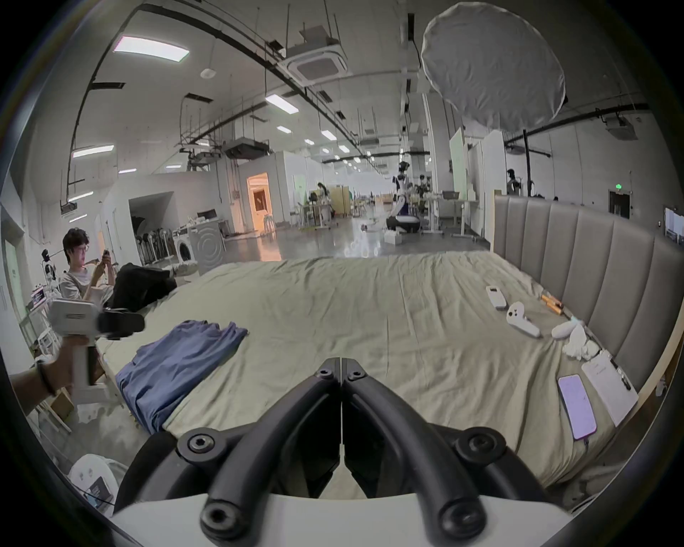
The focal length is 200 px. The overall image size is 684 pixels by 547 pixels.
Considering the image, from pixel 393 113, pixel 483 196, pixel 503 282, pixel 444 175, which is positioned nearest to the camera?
pixel 503 282

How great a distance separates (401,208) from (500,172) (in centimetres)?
225.4

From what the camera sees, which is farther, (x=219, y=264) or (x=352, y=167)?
(x=352, y=167)

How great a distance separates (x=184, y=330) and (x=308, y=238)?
4.392 m

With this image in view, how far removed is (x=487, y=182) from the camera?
2450mm

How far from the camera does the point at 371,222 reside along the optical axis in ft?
19.009

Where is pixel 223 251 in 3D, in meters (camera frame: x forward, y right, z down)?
(2.760, -1.834, -0.343)

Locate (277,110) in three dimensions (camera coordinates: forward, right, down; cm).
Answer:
(555.8, -236.7, -592.5)

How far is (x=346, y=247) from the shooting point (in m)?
3.563

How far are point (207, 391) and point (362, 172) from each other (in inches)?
309.13

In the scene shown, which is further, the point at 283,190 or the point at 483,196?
the point at 283,190

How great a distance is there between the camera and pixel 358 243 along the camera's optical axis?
374.0cm

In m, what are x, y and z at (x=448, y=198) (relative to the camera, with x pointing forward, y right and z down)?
(3.267, 1.979, -1.403)

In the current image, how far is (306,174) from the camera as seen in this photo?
746.6 centimetres

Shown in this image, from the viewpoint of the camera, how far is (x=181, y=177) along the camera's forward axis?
5258 millimetres

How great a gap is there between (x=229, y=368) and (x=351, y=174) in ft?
25.620

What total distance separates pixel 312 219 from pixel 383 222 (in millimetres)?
2607

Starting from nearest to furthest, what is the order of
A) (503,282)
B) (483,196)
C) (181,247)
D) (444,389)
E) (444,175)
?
(444,389), (503,282), (181,247), (483,196), (444,175)

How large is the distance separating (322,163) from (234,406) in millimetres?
8340

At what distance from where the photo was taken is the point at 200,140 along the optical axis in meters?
5.080

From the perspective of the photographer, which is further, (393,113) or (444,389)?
(393,113)

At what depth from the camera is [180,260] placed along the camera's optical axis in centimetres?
245.1

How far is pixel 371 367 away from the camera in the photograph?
0.411 meters
